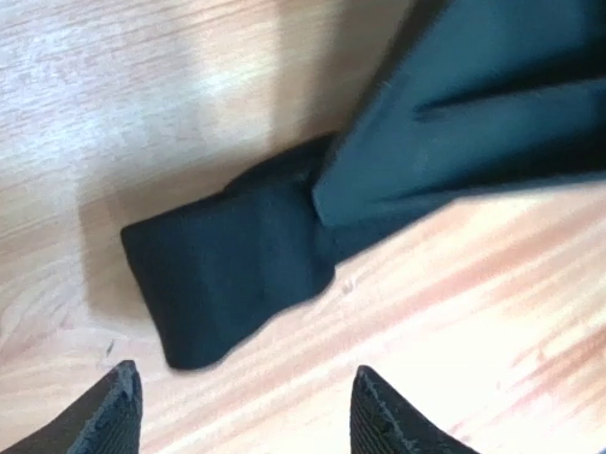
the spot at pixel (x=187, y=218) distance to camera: 18.9 centimetres.
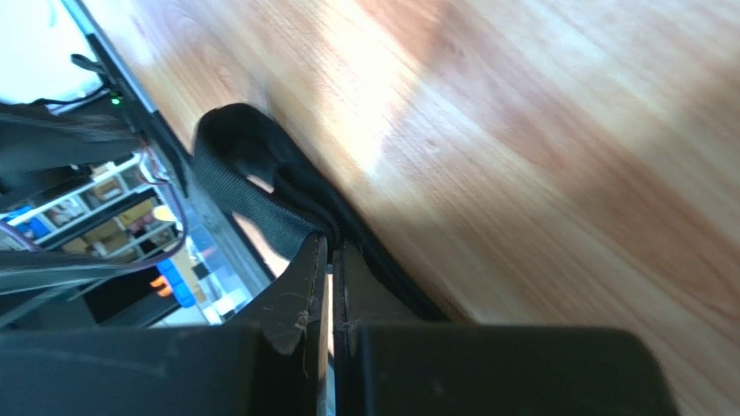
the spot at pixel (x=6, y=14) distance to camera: 46.6 centimetres.
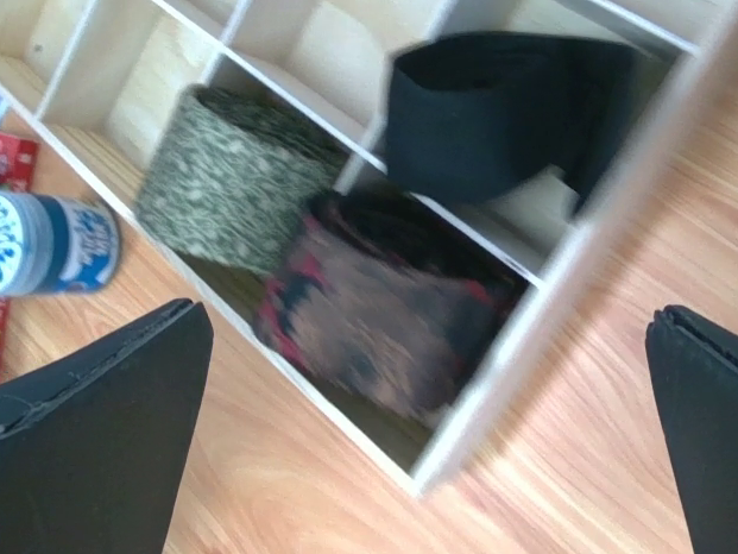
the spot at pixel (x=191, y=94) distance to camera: 37.7 centimetres.
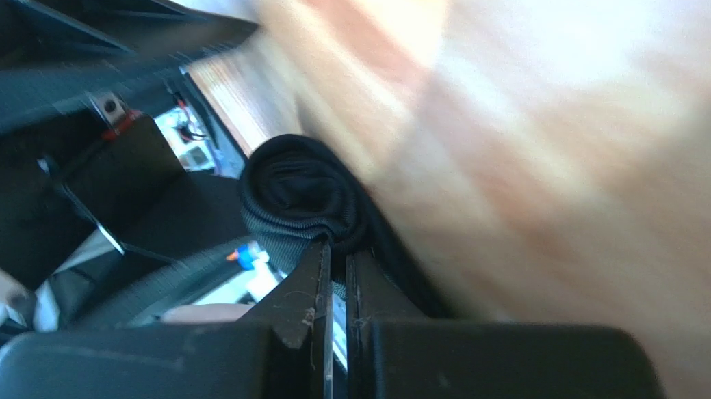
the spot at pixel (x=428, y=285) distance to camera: 13.5 centimetres.
